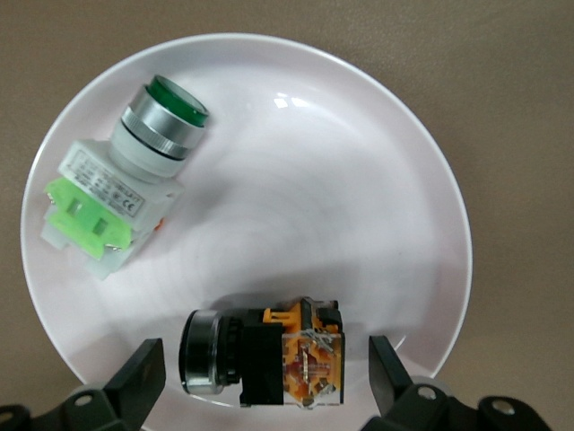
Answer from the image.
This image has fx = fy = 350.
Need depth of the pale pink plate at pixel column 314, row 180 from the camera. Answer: 15 centimetres.
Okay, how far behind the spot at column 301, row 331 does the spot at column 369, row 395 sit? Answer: 2 centimetres.
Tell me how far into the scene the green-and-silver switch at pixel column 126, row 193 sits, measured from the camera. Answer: 12 centimetres.
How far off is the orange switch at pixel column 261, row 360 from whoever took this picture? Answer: 14 centimetres.
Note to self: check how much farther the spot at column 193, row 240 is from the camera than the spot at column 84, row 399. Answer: 5 centimetres.
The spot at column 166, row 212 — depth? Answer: 15 centimetres.
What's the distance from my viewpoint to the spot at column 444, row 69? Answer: 13 centimetres.
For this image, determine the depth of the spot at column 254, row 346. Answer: 14 centimetres.
